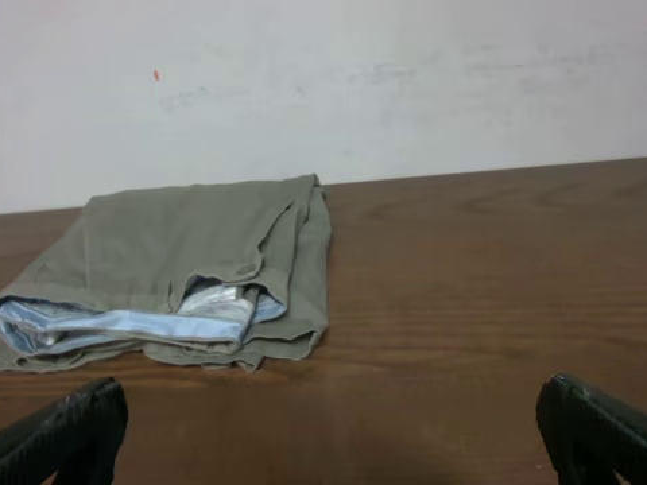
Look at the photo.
I want to know how far the cloth at (101, 302) is from the camera. The range from the camera to the cloth at (101, 302) is 34.5 cm.
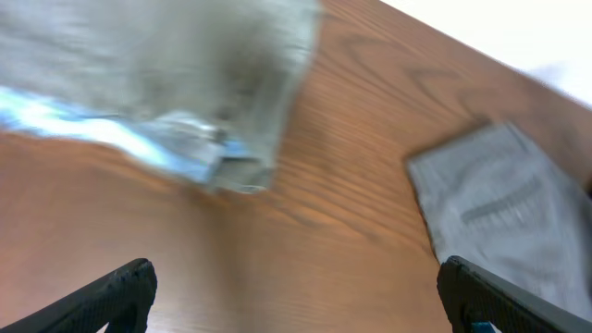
I want to know how far the grey cloth at (506, 209) is from the camera. The range from the camera to the grey cloth at (506, 209) is 39.2 cm.
